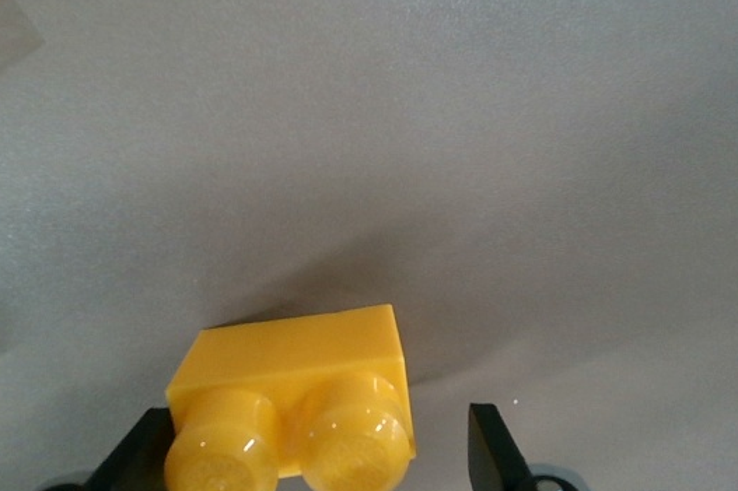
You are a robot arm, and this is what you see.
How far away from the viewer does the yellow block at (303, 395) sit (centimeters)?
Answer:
13.8
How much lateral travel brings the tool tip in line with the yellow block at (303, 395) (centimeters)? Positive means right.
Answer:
-0.4
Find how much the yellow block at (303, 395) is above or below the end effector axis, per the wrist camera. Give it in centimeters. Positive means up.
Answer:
1.9
